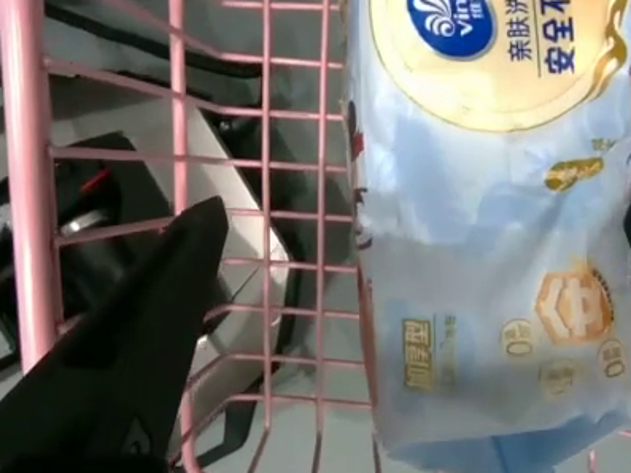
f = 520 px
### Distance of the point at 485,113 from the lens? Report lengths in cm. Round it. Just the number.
13

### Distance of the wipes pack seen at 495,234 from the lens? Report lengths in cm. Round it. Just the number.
13

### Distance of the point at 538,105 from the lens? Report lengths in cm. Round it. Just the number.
13

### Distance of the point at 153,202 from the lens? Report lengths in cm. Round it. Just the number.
70

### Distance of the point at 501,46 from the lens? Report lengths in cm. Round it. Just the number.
13

